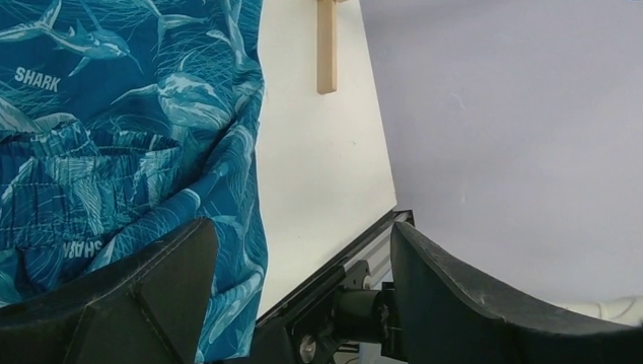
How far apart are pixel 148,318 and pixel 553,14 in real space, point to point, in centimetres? 70.1 centimetres
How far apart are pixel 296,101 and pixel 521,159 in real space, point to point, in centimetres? 38.5 centimetres
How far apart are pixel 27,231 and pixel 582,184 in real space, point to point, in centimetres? 70.0 centimetres
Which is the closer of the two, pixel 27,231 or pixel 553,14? pixel 27,231
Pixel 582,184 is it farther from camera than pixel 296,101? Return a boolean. true
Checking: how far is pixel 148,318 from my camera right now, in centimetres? 9.2 centimetres
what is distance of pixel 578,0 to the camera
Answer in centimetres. 60.7 centimetres
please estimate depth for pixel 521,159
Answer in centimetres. 69.2 centimetres
